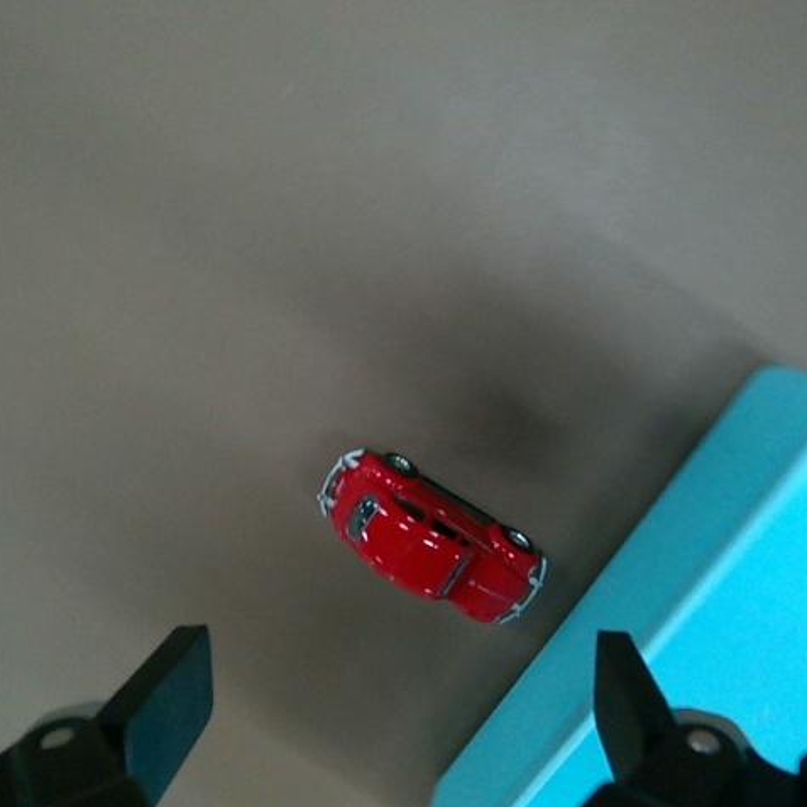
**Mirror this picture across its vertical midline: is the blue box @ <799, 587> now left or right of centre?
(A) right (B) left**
B

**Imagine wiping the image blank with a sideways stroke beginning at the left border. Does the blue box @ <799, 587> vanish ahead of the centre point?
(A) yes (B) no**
B

